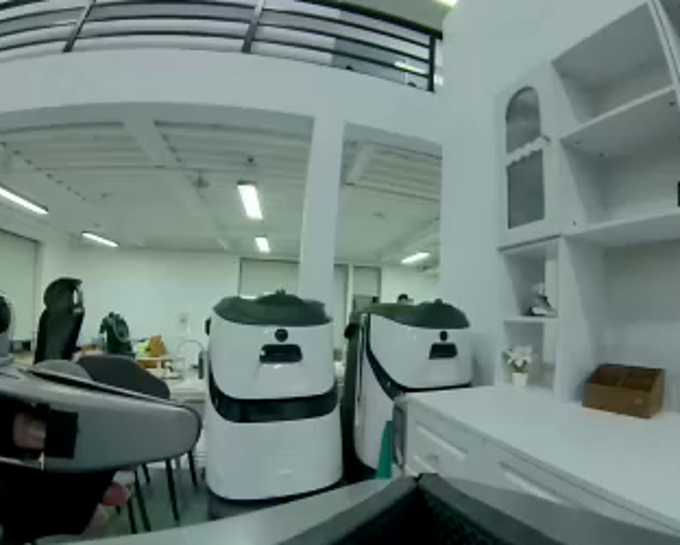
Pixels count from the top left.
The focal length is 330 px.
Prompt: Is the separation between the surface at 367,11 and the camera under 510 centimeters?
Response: yes

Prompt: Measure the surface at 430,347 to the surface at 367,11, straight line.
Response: ~2897 millimeters

